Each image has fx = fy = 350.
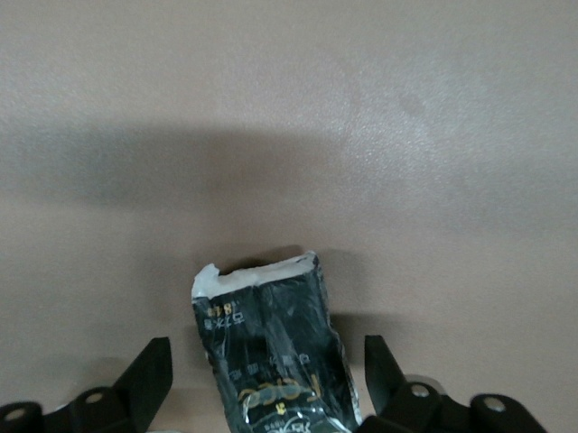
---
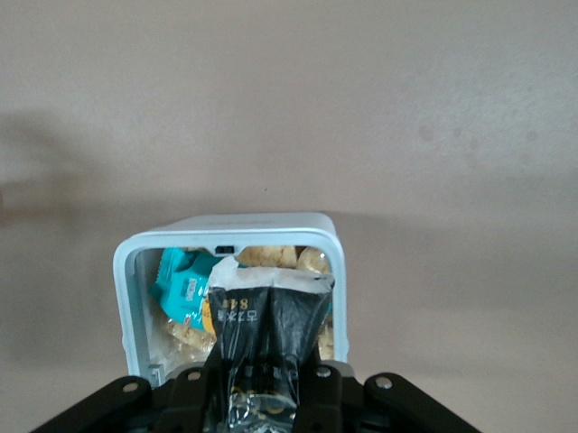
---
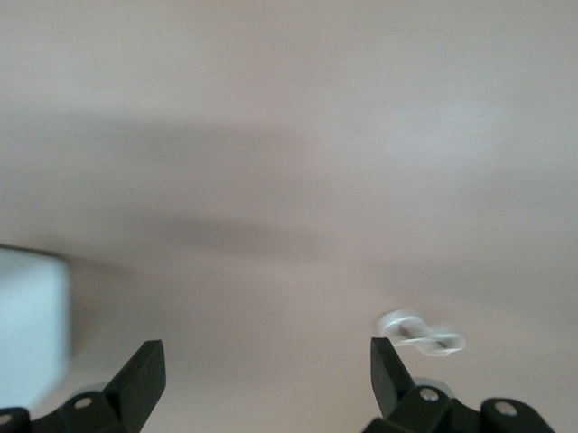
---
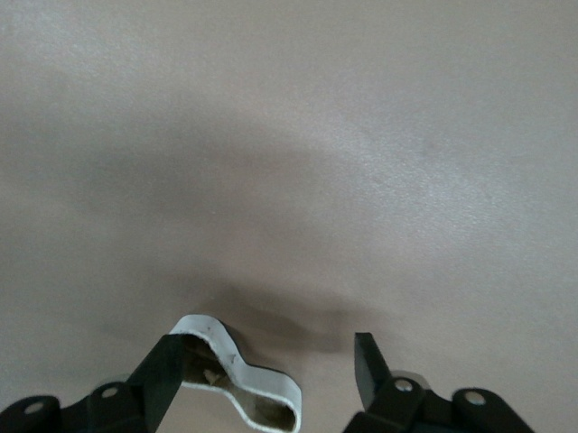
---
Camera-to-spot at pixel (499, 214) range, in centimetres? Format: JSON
{"estimate_cm": 15.3}
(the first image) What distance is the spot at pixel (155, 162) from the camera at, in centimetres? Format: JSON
{"estimate_cm": 13.9}
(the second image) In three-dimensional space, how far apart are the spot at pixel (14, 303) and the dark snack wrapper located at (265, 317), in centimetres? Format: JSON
{"estimate_cm": 39.7}
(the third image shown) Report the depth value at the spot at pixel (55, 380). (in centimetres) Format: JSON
{"estimate_cm": 35.2}
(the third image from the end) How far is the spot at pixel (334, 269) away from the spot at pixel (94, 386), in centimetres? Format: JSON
{"estimate_cm": 34.2}
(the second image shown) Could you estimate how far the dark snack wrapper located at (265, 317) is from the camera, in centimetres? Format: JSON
{"estimate_cm": 12.1}
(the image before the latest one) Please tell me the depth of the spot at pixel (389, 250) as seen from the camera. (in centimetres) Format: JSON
{"estimate_cm": 33.0}
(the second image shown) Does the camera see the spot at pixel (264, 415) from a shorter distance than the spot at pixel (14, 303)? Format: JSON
{"estimate": true}
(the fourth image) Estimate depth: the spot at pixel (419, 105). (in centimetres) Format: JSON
{"estimate_cm": 14.8}
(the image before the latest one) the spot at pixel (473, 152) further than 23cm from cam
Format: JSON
{"estimate": true}
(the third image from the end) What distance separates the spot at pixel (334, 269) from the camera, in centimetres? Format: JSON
{"estimate_cm": 20.8}
